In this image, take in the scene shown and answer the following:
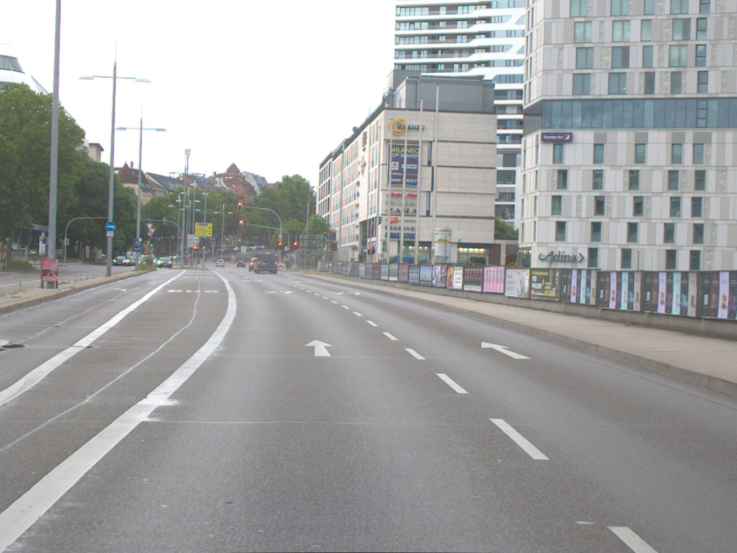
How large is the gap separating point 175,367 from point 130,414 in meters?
7.02

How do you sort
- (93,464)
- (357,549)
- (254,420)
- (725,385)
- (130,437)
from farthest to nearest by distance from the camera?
(725,385) → (254,420) → (130,437) → (93,464) → (357,549)

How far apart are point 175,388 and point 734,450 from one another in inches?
308

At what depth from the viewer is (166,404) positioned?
17163 millimetres

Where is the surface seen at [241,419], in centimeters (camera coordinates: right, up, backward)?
(-125, -140, -1554)

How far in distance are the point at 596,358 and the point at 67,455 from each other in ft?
52.0

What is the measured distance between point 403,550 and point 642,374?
15.2 meters

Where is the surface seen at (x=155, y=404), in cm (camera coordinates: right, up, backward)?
(-232, -138, -1718)

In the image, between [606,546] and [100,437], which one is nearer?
[606,546]

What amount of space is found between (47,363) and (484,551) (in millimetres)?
15531

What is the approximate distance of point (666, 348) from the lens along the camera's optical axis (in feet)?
90.5

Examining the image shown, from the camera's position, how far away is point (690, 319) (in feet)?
104

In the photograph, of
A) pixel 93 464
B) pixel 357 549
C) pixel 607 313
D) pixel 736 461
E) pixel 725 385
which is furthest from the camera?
pixel 607 313

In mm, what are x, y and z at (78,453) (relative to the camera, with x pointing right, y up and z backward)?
(-2331, -1413, -12671)

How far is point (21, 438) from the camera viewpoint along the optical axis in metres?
13.5

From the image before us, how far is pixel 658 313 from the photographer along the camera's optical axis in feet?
112

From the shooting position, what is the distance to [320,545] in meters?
8.71

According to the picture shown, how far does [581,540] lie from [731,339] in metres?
21.0

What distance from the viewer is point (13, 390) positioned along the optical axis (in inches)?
730

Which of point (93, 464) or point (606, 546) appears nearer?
point (606, 546)

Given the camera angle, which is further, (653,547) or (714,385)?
(714,385)

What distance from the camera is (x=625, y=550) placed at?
28.8ft

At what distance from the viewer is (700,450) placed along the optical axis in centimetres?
1363
